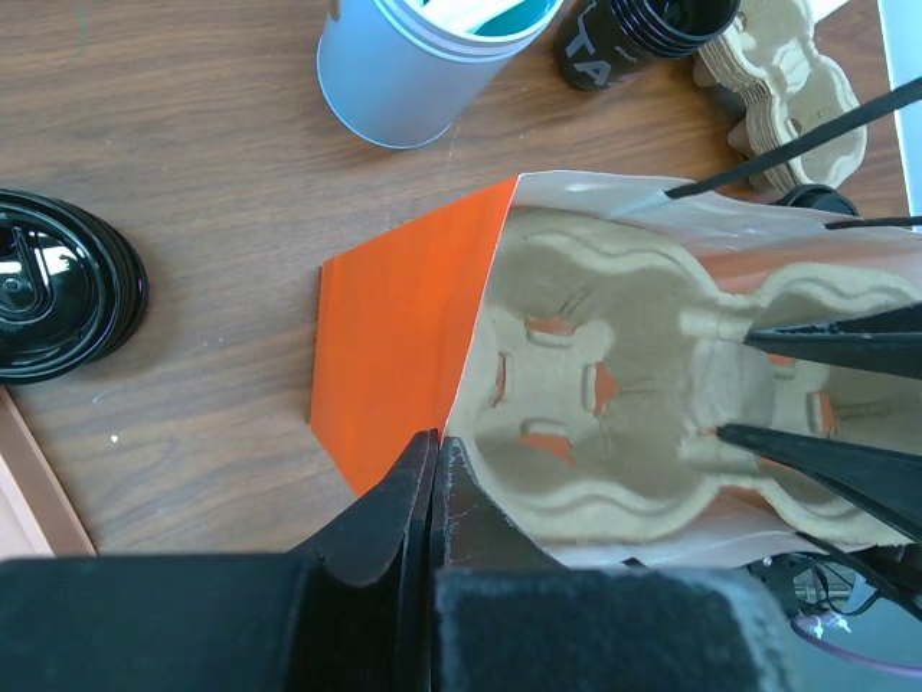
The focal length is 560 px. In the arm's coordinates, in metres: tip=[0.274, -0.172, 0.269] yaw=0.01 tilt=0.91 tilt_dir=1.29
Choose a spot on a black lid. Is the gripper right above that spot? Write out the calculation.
Black lid: pixel (72, 277)
Spot straight below the gripper: (323, 391)
Offset right in the image ~ -0.128 m
Offset up in the image ~ 0.062 m
Image right, in the arm's axes = (cos(yaw), sin(yaw)) = (cos(0.01), sin(0.01)) = (1.000, 0.010)
Image up, in the arm's axes = (-sin(yaw), cos(yaw)) = (-0.010, 1.000)
Move = offset right * image right + offset up * image up = -0.128 * (1.000, 0.010) + 0.062 * (-0.010, 1.000) = (-0.129, 0.061) m
Goal = tip + move = (0.274, -0.172) + (-0.129, 0.061) = (0.145, -0.111) m
Length of the move = sqrt((-0.129)**2 + 0.061**2) = 0.143 m
Lined up (within 0.02 m)? 0.143 >= 0.02, so no
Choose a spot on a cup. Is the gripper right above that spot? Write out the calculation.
Cup: pixel (610, 39)
Spot straight below the gripper: (323, 391)
Offset right in the image ~ 0.178 m
Offset up in the image ~ 0.242 m
Image right, in the arm's axes = (cos(yaw), sin(yaw)) = (cos(0.01), sin(0.01)) = (1.000, 0.010)
Image up, in the arm's axes = (-sin(yaw), cos(yaw)) = (-0.010, 1.000)
Move = offset right * image right + offset up * image up = 0.178 * (1.000, 0.010) + 0.242 * (-0.010, 1.000) = (0.176, 0.244) m
Goal = tip + move = (0.274, -0.172) + (0.176, 0.244) = (0.450, 0.072) m
Length of the move = sqrt(0.176**2 + 0.244**2) = 0.301 m
Lined up (within 0.02 m)? 0.301 >= 0.02, so no
